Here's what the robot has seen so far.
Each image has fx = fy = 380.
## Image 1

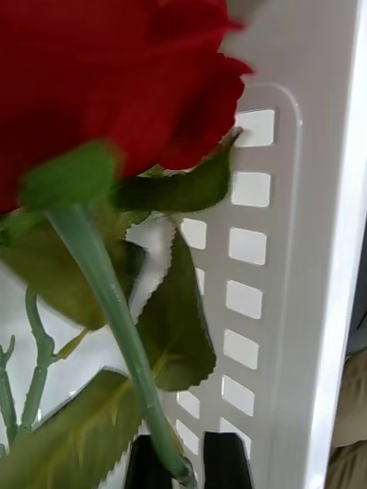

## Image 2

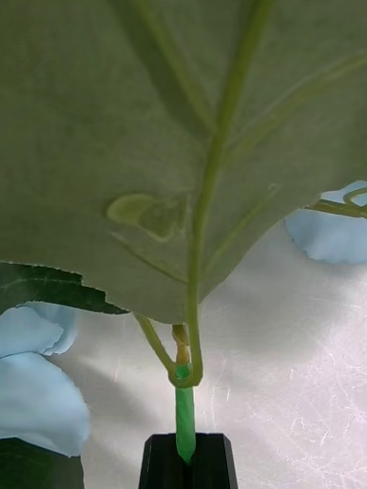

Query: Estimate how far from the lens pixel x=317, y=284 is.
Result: 113 mm
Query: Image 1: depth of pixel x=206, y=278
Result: 178 mm
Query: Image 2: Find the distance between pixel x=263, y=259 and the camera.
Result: 114 mm
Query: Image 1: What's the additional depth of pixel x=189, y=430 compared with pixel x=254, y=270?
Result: 54 mm
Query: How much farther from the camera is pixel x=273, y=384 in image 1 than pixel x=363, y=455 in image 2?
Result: 29 mm
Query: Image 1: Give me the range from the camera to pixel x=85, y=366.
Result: 203 mm
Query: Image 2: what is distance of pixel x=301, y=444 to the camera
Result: 122 mm
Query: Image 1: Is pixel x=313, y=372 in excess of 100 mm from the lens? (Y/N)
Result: Y
